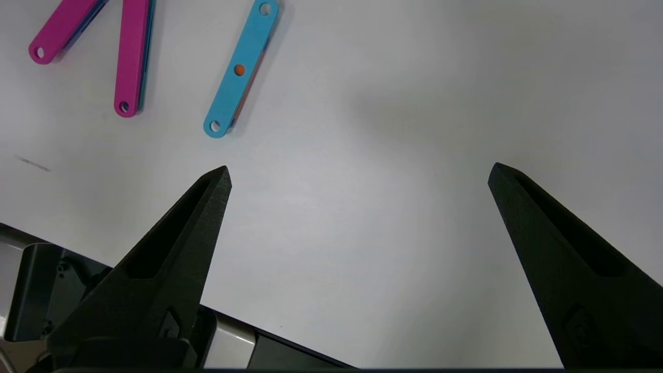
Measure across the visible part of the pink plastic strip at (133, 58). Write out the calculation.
True size ~ 2.2 cm
Edges: (118, 57), (143, 59)
Size in pixels = sqrt((143 - 118)**2 + (59 - 57)**2) = 25 px
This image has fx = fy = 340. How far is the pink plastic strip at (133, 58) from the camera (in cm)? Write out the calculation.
Distance = focal length * true size / size in pixels = 340 * 2.2 / 25 = 29.9 cm
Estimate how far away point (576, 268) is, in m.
0.079
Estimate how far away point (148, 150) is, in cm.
30.7
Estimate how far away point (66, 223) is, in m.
0.332
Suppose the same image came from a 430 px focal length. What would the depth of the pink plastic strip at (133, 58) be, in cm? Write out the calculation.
Distance = focal length * true size / size in pixels = 430 * 2.2 / 25 = 37.8 cm
